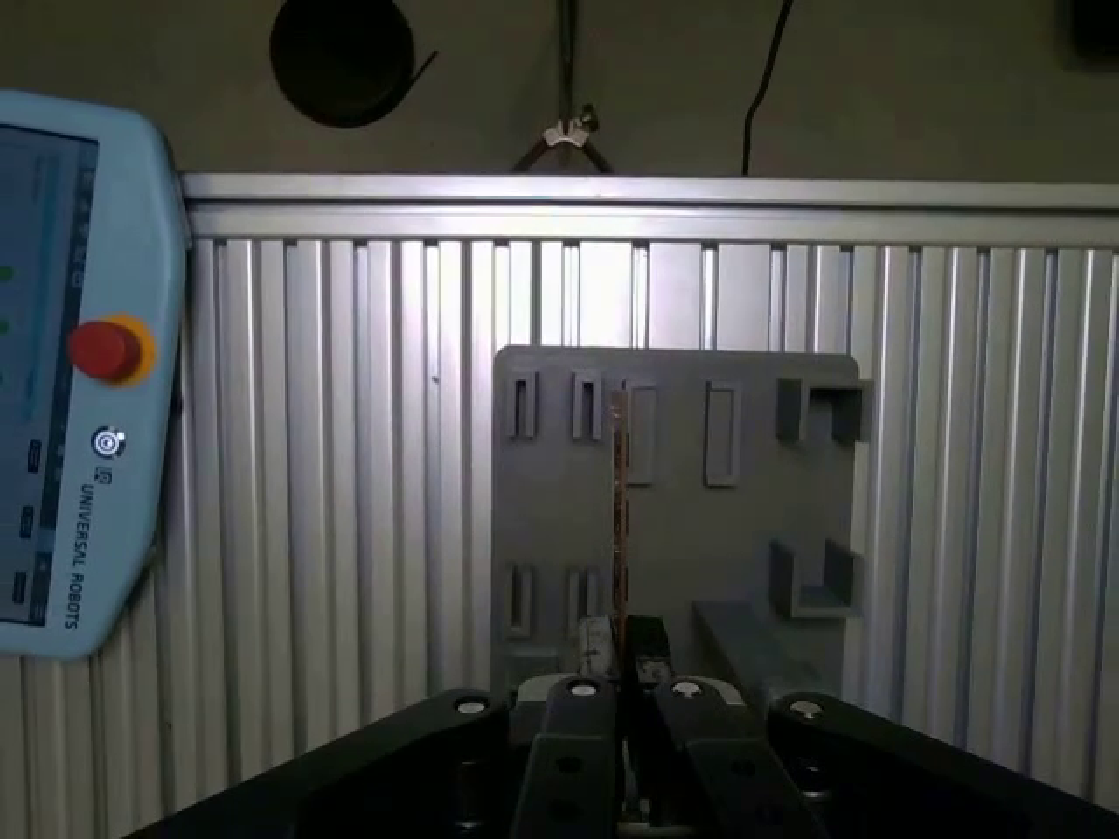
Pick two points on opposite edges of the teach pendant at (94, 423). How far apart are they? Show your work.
Actual span ≈ 28.7 cm
Opposite edges: (94, 104), (94, 651)
Apparent span = 651 - 104 = 547 px
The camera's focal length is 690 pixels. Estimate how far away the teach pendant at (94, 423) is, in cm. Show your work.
Depth = focal length * actual span / apparent span = 690 * 28.7 / 547 = 36.2 cm
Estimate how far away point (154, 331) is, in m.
0.356
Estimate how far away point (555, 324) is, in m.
0.392
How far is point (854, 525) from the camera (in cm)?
40.1
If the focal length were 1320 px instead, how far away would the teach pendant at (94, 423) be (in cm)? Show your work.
Depth = focal length * actual span / apparent span = 1320 * 28.7 / 547 = 69.3 cm
